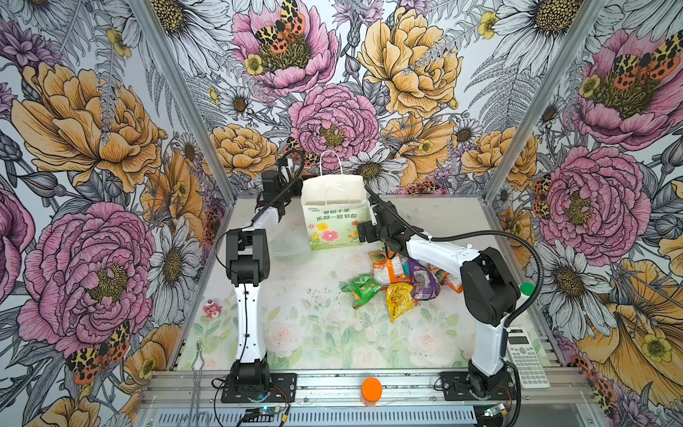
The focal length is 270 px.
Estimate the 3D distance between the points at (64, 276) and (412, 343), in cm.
86.2
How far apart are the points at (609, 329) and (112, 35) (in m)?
1.443
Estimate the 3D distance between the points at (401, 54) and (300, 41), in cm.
31.1
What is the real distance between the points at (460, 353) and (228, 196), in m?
1.114
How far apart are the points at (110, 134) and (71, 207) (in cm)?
19.6
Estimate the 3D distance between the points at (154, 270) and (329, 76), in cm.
79.8
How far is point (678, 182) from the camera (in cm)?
55.7
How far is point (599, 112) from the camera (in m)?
0.728
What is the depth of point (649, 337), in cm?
61.4
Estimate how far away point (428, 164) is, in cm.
114.3
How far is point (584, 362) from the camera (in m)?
0.777
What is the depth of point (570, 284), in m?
0.827
